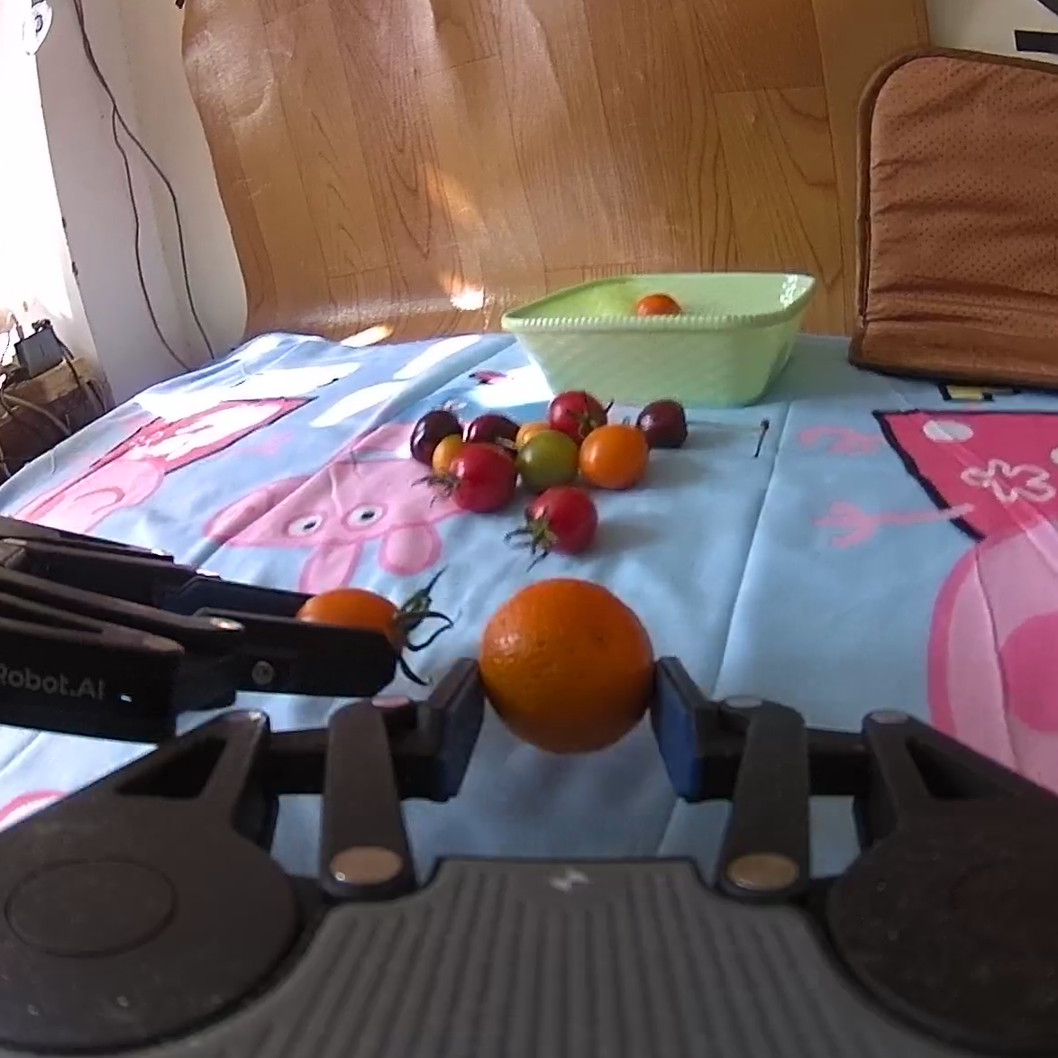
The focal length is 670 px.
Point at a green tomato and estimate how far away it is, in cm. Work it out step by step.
Location: (546, 462)
Edges: (517, 467), (578, 451)
Size in the image = √((578 - 517)² + (467 - 451)²) = 63 px
Real size ≈ 2.8 cm
Depth = focal length × real size / size in the image = 670 × 2.8 / 63 = 29.8 cm
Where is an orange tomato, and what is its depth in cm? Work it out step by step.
Location: (616, 451)
Edges: (579, 456), (648, 456)
Size in the image = 648 - 579 = 69 px
Real size ≈ 2.9 cm
Depth = focal length × real size / size in the image = 670 × 2.9 / 69 = 28.2 cm
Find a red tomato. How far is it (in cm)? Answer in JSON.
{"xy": [577, 414], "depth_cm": 32.0}
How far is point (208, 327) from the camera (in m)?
0.80
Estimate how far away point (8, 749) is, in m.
0.18
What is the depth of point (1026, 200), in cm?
37.5
